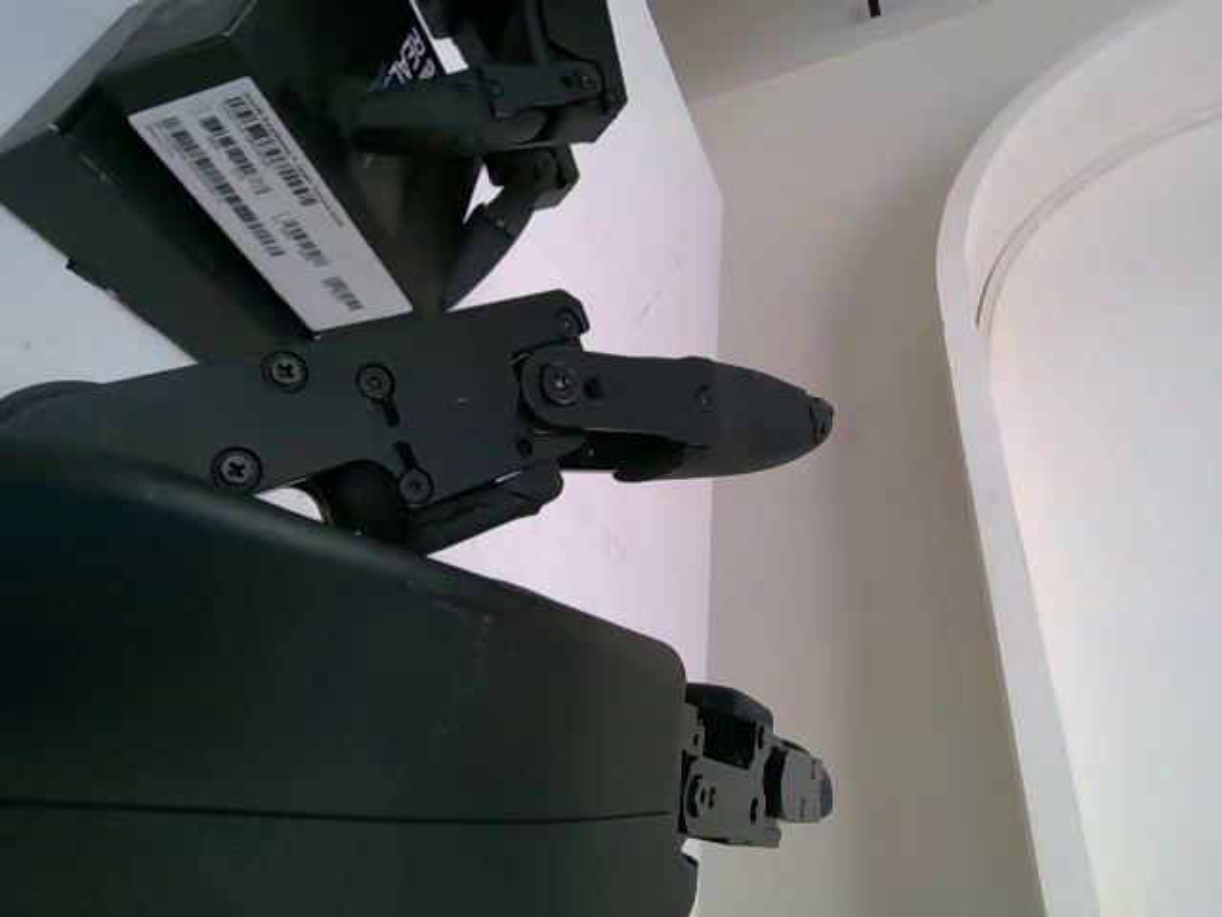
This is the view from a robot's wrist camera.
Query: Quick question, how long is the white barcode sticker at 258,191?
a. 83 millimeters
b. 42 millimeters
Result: a. 83 millimeters
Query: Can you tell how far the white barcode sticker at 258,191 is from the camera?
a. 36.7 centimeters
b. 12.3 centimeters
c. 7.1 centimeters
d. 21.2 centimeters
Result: d. 21.2 centimeters
